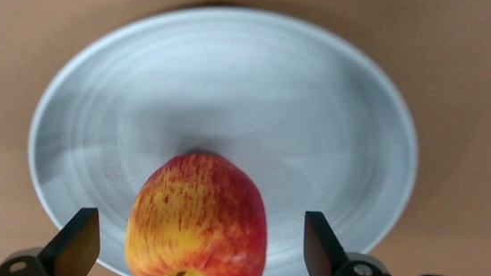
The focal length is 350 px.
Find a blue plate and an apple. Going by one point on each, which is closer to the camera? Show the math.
Blue plate: pixel (230, 88), depth ≈ 17.9 cm
Apple: pixel (194, 202), depth ≈ 15.8 cm
Comparison: 15.8 < 17.9
Closer to the camera: apple
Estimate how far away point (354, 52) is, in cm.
14.0
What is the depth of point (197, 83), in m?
0.18
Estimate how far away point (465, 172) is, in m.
0.21
